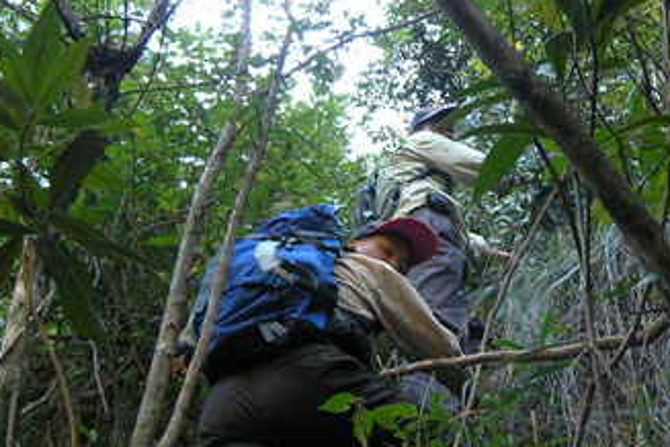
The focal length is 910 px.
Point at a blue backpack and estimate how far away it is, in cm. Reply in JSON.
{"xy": [273, 288], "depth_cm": 201.9}
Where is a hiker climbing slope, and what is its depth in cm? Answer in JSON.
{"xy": [289, 421], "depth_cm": 199.0}
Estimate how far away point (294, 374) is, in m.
1.994
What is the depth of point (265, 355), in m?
2.035
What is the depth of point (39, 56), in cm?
120.2
